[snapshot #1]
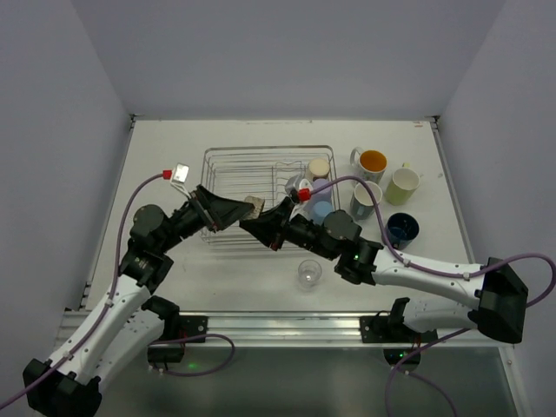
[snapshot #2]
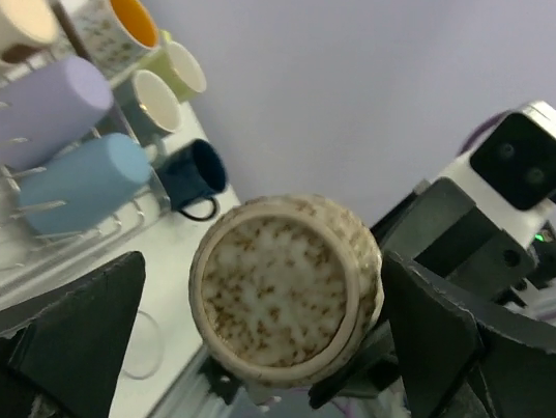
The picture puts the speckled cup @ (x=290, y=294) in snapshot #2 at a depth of 14 centimetres.
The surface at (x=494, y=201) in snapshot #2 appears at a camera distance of 21 centimetres.
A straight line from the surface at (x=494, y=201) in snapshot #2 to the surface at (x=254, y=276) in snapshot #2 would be 14 centimetres long.
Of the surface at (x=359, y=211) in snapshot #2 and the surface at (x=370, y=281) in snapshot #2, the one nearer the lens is the surface at (x=370, y=281) in snapshot #2.
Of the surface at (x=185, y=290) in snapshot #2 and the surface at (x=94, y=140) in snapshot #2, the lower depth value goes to the surface at (x=94, y=140) in snapshot #2.
